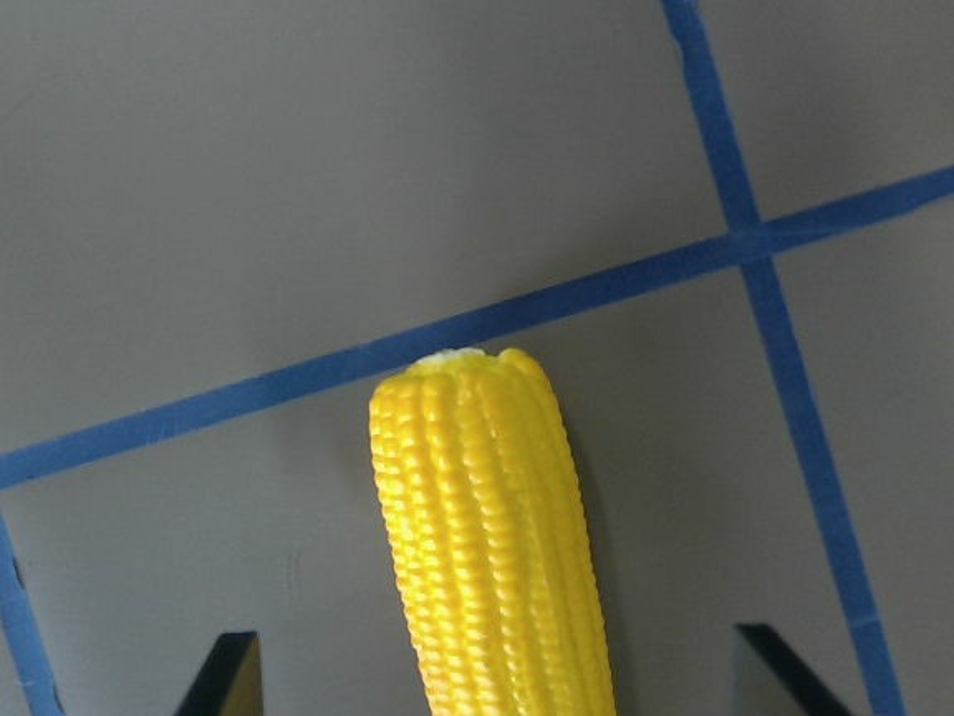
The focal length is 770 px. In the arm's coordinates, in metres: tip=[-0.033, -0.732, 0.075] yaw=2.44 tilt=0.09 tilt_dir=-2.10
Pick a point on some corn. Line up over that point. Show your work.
Corn: at (497, 552)
Going straight down, the gripper lands at: (481, 606)
Error right in the picture: about 0.005 m
Error up in the picture: about 0.013 m
Picture right, in the arm's axes = (cos(yaw), sin(yaw)) = (cos(2.44), sin(2.44)) = (-0.764, 0.645)
Picture up, in the arm's axes = (-sin(yaw), cos(yaw)) = (-0.645, -0.764)
Move = error right * picture right + error up * picture up = 0.005 * (-0.764, 0.645) + 0.013 * (-0.645, -0.764) = (-0.012, -0.007) m
New position = tip + move = (-0.033, -0.732) + (-0.012, -0.007) = (-0.045, -0.739) m
Length of the move = sqrt((-0.012)^2 + (-0.007)^2) = 0.014 m
Lined up before the move (within 0.02 m)? 0.014 < 0.02, so yes
